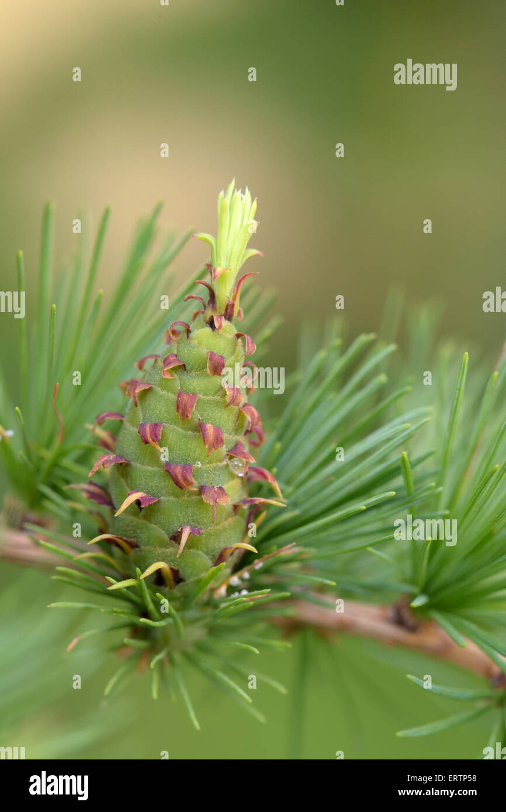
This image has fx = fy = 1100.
**How long would the young larch cone at pixel (x=189, y=431) be if I held it up to a ruler?
(a) 2.1 centimetres
(b) 7.1 centimetres
(c) 3.9 centimetres
(d) 1.2 centimetres**
c

**Can you estimate how wide the young larch cone at pixel (x=189, y=431) actually is in centimetres?**
1.5 centimetres.

